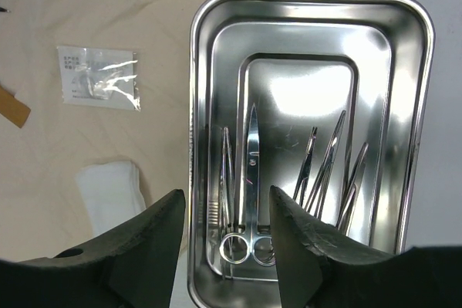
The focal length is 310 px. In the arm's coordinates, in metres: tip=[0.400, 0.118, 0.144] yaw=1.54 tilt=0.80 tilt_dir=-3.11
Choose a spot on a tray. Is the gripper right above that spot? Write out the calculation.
Tray: pixel (306, 58)
Going straight down, the gripper lands at: (240, 167)
Gap right in the image ~ 0.054 m
Gap up in the image ~ 0.089 m
Image right, in the arm's axes = (cos(yaw), sin(yaw)) = (cos(1.54), sin(1.54)) = (0.031, 1.000)
Image up, in the arm's axes = (-sin(yaw), cos(yaw)) = (-1.000, 0.031)
Move = gap right * image right + gap up * image up = 0.054 * (0.031, 1.000) + 0.089 * (-1.000, 0.031) = (-0.087, 0.057) m
New position = tip + move = (0.400, 0.118) + (-0.087, 0.057) = (0.313, 0.175) m
Distance to move = sqrt((-0.087)**2 + 0.057**2) = 0.104 m
Lined up (within 0.02 m)? 0.104 >= 0.02, so no
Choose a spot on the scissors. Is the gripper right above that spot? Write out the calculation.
Scissors: pixel (249, 237)
Going straight down, the gripper lands at: (240, 167)
Gap right in the image ~ 0.008 m
Gap up in the image ~ -0.062 m
Image right, in the arm's axes = (cos(yaw), sin(yaw)) = (cos(1.54), sin(1.54)) = (0.031, 1.000)
Image up, in the arm's axes = (-sin(yaw), cos(yaw)) = (-1.000, 0.031)
Move = gap right * image right + gap up * image up = 0.008 * (0.031, 1.000) + (-0.062) * (-1.000, 0.031) = (0.062, 0.006) m
New position = tip + move = (0.400, 0.118) + (0.062, 0.006) = (0.462, 0.124) m
Distance to move = sqrt(0.062**2 + 0.006**2) = 0.062 m
Lined up (within 0.02 m)? 0.062 >= 0.02, so no
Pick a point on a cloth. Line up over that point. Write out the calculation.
Cloth: pixel (109, 187)
Going straight down, the gripper lands at: (240, 167)
Gap right in the image ~ -0.110 m
Gap up in the image ~ -0.014 m
Image right, in the arm's axes = (cos(yaw), sin(yaw)) = (cos(1.54), sin(1.54)) = (0.031, 1.000)
Image up, in the arm's axes = (-sin(yaw), cos(yaw)) = (-1.000, 0.031)
Move = gap right * image right + gap up * image up = -0.110 * (0.031, 1.000) + (-0.014) * (-1.000, 0.031) = (0.011, -0.110) m
New position = tip + move = (0.400, 0.118) + (0.011, -0.110) = (0.411, 0.008) m
Distance to move = sqrt(0.011**2 + (-0.110)**2) = 0.111 m
Lined up before the move (within 0.02 m)? 0.111 >= 0.02, so no
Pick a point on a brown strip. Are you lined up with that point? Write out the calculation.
Brown strip: pixel (2, 102)
Going straight down, the gripper lands at: (240, 167)
Gap right in the image ~ -0.208 m
Gap up in the image ~ 0.060 m
Image right, in the arm's axes = (cos(yaw), sin(yaw)) = (cos(1.54), sin(1.54)) = (0.031, 1.000)
Image up, in the arm's axes = (-sin(yaw), cos(yaw)) = (-1.000, 0.031)
Move = gap right * image right + gap up * image up = -0.208 * (0.031, 1.000) + 0.060 * (-1.000, 0.031) = (-0.066, -0.206) m
New position = tip + move = (0.400, 0.118) + (-0.066, -0.206) = (0.334, -0.088) m
Distance to move = sqrt((-0.066)**2 + (-0.206)**2) = 0.216 m
Lined up (within 0.02 m)? 0.216 >= 0.02, so no
